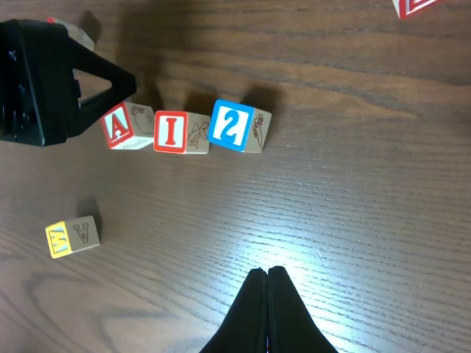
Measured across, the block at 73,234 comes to 1.1 inches.
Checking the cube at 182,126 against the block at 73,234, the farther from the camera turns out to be the block.
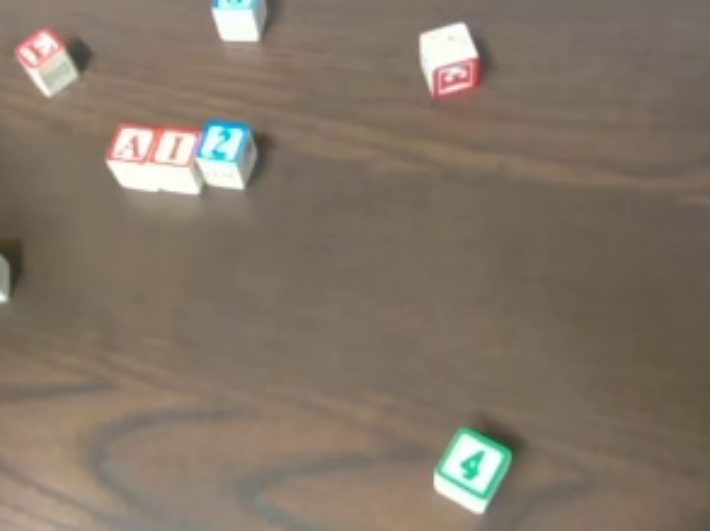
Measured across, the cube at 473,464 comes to 1.2 inches.
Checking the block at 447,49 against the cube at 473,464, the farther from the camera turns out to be the block.
